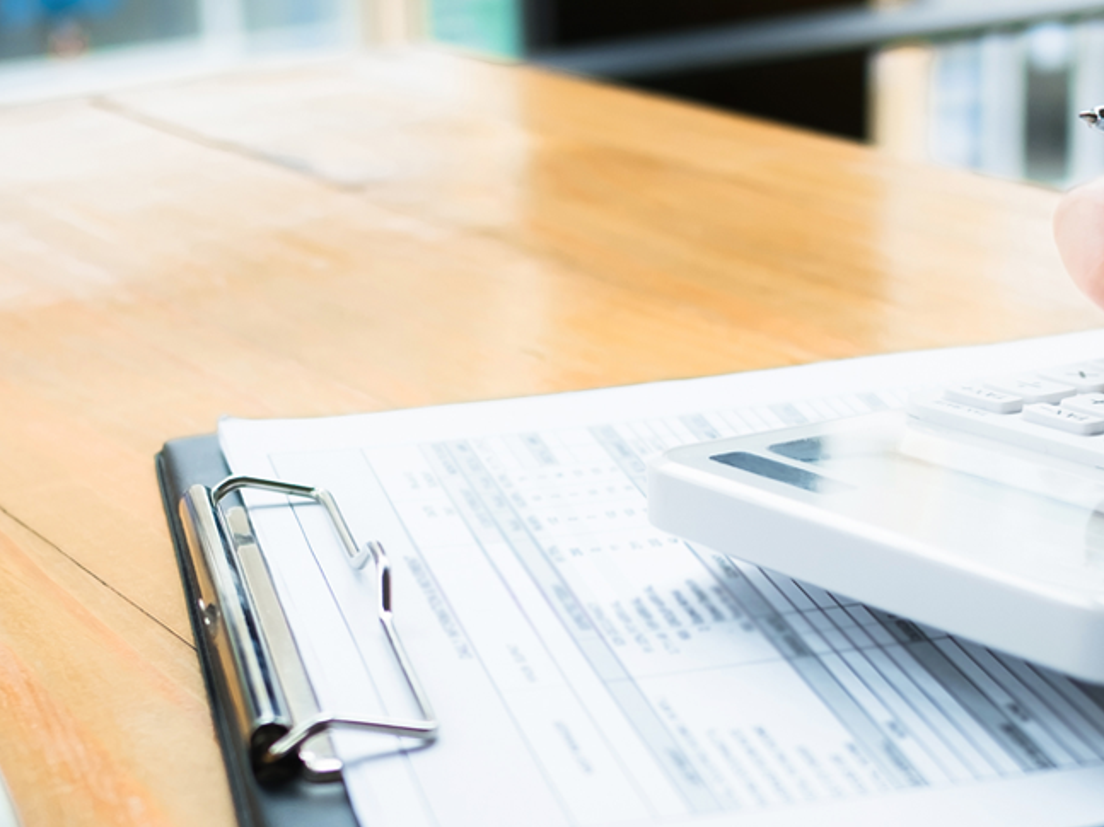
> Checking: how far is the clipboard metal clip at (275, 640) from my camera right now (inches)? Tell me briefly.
The camera is separated from the clipboard metal clip at (275, 640) by 16.8 inches.
